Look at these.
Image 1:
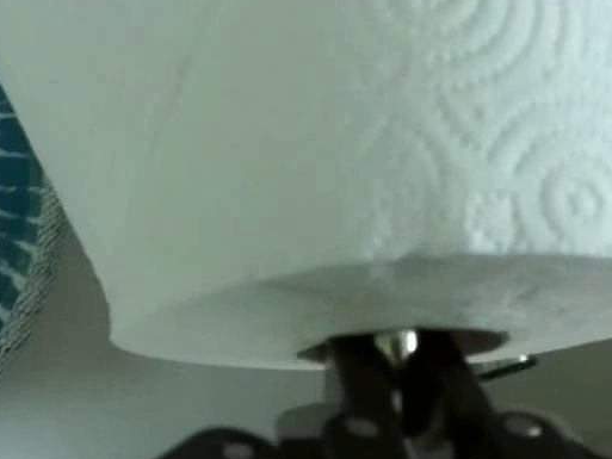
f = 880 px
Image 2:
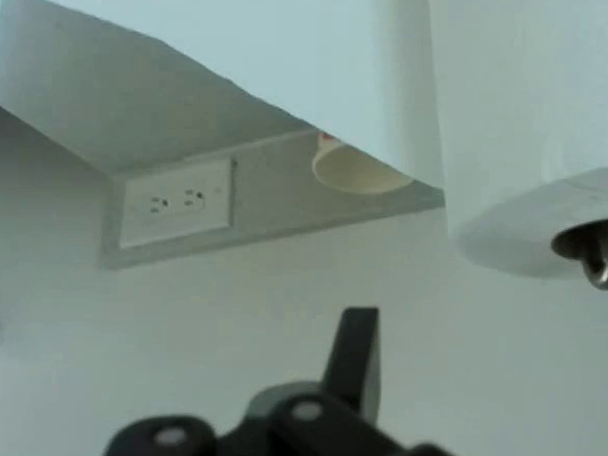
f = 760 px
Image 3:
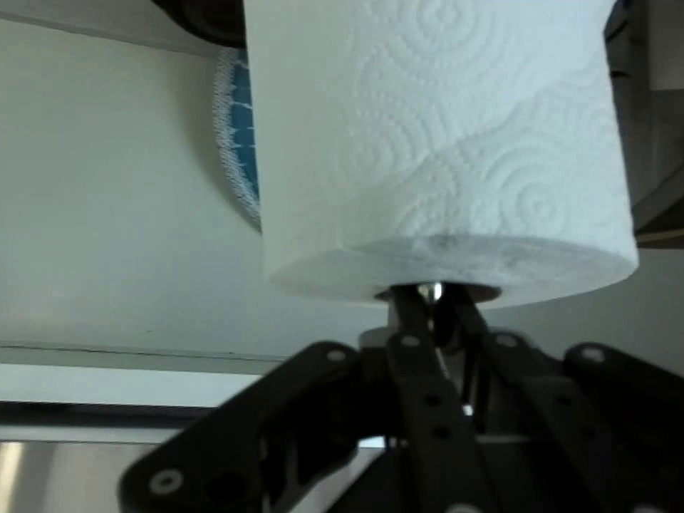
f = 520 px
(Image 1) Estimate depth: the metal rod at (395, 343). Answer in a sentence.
It's roughly 16.3 centimeters from the lens.
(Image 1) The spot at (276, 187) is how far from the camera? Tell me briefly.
13.2 centimeters from the camera.
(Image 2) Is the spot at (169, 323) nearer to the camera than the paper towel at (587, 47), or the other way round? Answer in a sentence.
It looks like the paper towel at (587, 47) is nearer.
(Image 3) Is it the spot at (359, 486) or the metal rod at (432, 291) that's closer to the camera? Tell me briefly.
The spot at (359, 486), it seems.
